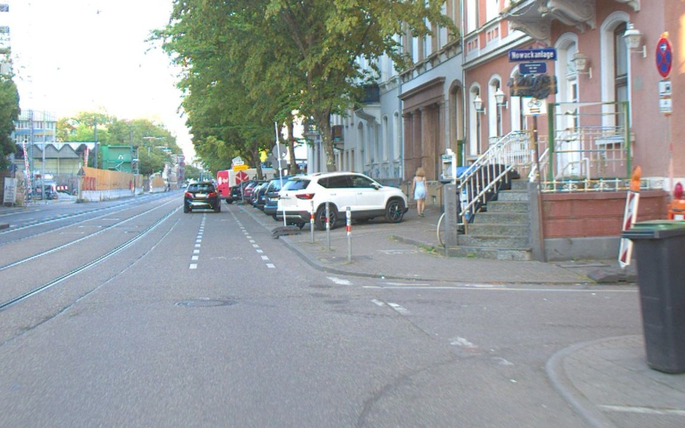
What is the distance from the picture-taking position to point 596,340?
8776 millimetres

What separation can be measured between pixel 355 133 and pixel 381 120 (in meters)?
9.10

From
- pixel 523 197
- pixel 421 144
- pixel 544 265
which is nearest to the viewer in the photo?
pixel 544 265

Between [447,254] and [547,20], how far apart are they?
700cm

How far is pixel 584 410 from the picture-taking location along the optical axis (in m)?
6.43

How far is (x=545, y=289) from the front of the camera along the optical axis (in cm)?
1313

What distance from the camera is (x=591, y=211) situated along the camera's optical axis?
54.4 ft

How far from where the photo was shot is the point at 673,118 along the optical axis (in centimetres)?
1480

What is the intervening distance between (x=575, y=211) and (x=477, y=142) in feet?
50.5

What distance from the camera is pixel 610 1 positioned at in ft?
61.6

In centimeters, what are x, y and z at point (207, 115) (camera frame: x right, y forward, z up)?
(-962, 6813, 669)

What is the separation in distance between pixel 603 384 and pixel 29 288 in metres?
9.15

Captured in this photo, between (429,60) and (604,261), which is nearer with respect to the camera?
(604,261)

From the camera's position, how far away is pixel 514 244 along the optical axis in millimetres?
16941

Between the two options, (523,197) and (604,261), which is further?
(523,197)

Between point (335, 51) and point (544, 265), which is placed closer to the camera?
point (544, 265)

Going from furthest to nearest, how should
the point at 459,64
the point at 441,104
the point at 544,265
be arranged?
the point at 441,104
the point at 459,64
the point at 544,265

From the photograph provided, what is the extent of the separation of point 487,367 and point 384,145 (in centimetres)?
4008

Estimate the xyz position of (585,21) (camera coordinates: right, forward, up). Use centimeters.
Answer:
(498, 1991, 376)

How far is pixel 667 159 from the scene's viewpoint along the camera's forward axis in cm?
1687

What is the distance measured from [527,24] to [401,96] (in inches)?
800

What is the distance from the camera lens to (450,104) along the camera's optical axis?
1365 inches

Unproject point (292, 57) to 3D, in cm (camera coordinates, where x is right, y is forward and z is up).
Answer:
(-158, 3040, 473)
